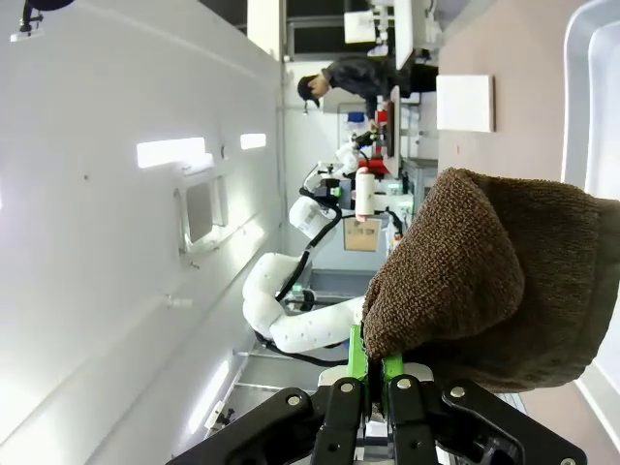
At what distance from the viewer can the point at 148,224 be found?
7.780 feet

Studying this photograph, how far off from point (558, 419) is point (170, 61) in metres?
3.06

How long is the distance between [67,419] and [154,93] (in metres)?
2.25

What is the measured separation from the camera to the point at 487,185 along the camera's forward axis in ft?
0.37

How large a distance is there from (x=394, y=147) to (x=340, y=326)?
1610mm

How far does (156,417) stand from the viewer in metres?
2.30

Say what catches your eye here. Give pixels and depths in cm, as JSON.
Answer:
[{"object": "cloth", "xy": [484, 281], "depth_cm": 10.5}]

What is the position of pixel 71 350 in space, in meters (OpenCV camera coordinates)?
(-1.248, 0.571, 1.543)

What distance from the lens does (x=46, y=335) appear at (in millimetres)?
1369

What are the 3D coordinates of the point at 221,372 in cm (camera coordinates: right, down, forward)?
(-89.2, 138.1, 354.2)

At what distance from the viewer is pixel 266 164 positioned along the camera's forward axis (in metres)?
5.34

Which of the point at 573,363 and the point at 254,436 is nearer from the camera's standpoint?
the point at 254,436

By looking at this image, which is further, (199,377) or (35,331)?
(199,377)

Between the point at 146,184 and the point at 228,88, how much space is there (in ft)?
6.43

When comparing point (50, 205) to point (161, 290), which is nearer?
point (50, 205)

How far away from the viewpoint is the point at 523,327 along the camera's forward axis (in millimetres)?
116

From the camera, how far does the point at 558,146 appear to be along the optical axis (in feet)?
1.10

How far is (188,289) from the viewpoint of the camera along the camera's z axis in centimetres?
296.8
